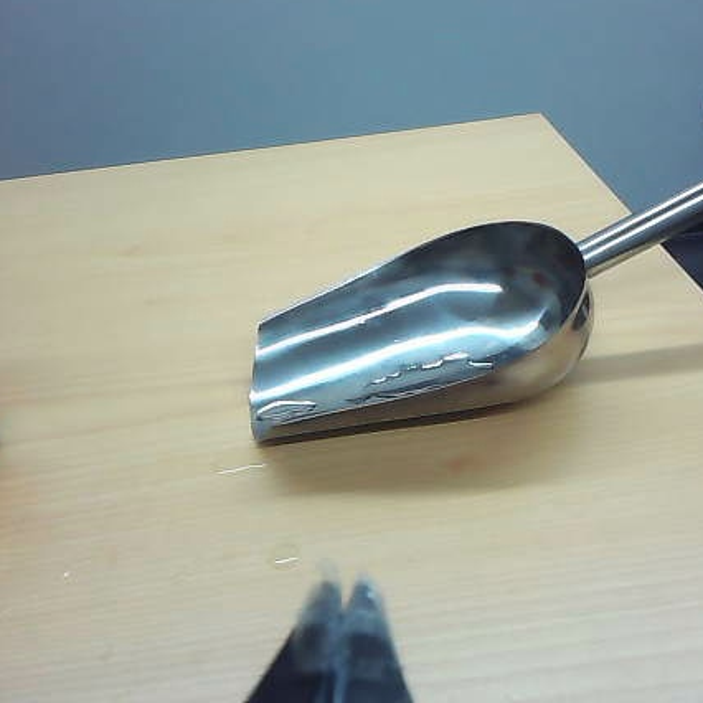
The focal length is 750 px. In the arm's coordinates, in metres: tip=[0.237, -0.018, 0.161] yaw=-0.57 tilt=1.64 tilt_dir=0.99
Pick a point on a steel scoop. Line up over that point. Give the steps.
Steel scoop: at (433, 324)
Where the gripper would land: below the image
Offset right in the image ≈ 0.002 m
Offset up in the image ≈ 0.254 m
Image right, in the arm's axes = (cos(yaw), sin(yaw)) = (cos(-0.57), sin(-0.57)) = (0.842, -0.540)
Image up, in the arm's axes = (-sin(yaw), cos(yaw)) = (0.540, 0.842)
Move = offset right × image right + offset up × image up = 0.002 × (0.842, -0.540) + 0.254 × (0.540, 0.842) = (0.139, 0.213) m
New position = tip + move = (0.237, -0.018) + (0.139, 0.213) = (0.376, 0.195) m
Distance to move = √(0.139² + 0.213²) = 0.254 m
Lined up to begin with (within 0.02 m)? 0.254 ≥ 0.02, so no
